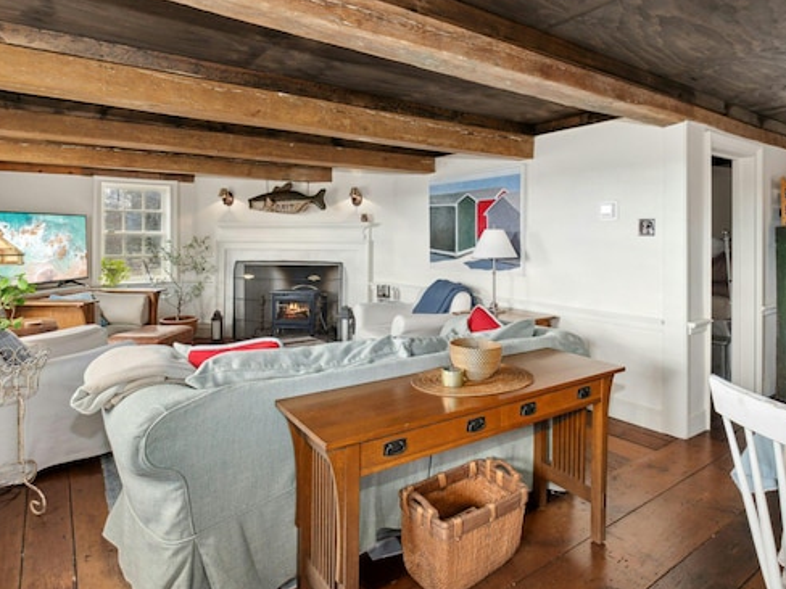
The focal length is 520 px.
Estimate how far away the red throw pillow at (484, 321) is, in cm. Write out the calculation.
Edge pixels: (466, 324), (501, 324)
True size ≈ 19.7 cm
Size in the image = 501 - 466 = 35 px
Distance from the camera = focal length * true size / size in the image = 520 * 19.7 / 35 = 292.7 cm
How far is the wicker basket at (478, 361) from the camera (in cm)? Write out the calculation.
Edge pixels: (449, 354), (502, 354)
True size ≈ 19.0 cm
Size in the image = 502 - 449 = 53 px
Distance from the camera = focal length * true size / size in the image = 520 * 19.0 / 53 = 186.4 cm
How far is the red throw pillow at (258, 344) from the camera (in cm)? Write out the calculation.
Edge pixels: (187, 361), (278, 339)
True size ≈ 35.8 cm
Size in the image = sqrt((278 - 187)^2 + (361 - 339)^2) = 94 px
Distance from the camera = focal length * true size / size in the image = 520 * 35.8 / 94 = 198.0 cm
